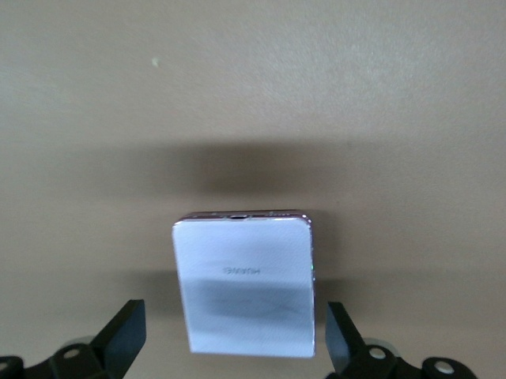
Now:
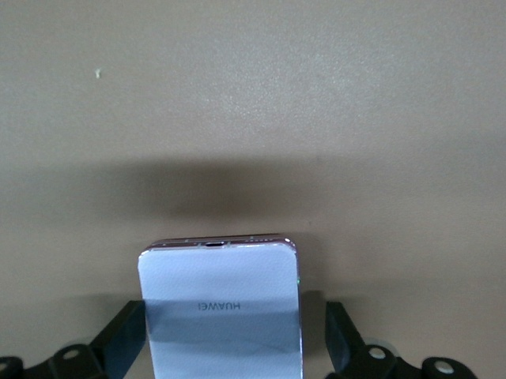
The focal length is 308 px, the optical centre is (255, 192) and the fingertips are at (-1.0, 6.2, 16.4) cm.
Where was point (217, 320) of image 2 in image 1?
[239, 283]
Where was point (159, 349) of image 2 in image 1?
[191, 307]
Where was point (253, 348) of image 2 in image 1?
[270, 308]
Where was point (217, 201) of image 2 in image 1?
[254, 179]
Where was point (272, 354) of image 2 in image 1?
[287, 315]
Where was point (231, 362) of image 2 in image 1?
[251, 321]
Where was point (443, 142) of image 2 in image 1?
[472, 132]
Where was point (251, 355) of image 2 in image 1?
[269, 315]
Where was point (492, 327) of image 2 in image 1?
out of view
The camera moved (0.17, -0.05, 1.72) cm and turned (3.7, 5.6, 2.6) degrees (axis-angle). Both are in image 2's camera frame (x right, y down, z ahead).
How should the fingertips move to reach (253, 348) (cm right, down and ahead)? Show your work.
Match in image 1: (270, 308)
Lens distortion: small
Corrected for the turn = (270, 308) rotated by (-3.7, -5.6, -2.6) degrees = (246, 331)
Disparity in y = 331 - 348 = -17 px
Pixels from centre = 331 - 192 = 139 px
Depth = (focal length * move down - pixels from centre * move ahead) / disparity = (308 * (-0.05) - 139 * 1.72) / (-17) = (-15.4 - 239.08) / (-17) = -254.48 / (-17) = 15.0 cm
Right of the camera = (x - centre x) * depth / focal length = (253 - 255) * 15.0 / 308 = -0.1 cm
Down from the camera = (y - centre y) * depth / focal length = (348 - 192) * 15.0 / 308 = 7.6 cm
From the fingertips = (right, down, depth) - fingertips = (-0.1, 7.6, 15.0) - (-1.0, 6.2, 16.4) = (0.9, 1.4, -1.4) cm
Between the fingers? maybe
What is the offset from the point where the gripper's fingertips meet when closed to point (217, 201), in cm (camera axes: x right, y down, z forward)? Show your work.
Match in image 1: (254, 179)
Lens distortion: small
Corrected for the turn = (254, 179) rotated by (-3.7, -5.6, -2.6) degrees = (224, 200)
Disparity in x = 224 - 217 = 7 px, too small to triangulate
Depth ≈ 15.1 cm
Right of the camera = (x - centre x) * depth / focal length = (217 - 255) * 15.1 / 308 = -1.9 cm
Down from the camera = (y - centre y) * depth / focal length = (201 - 192) * 15.1 / 308 = 0.4 cm
From the fingertips = (right, down, depth) - fingertips = (-1.9, 0.4, 15.1) - (-1.0, 6.2, 16.4) = (-0.9, -5.8, -1.3) cm
Between the fingers? no
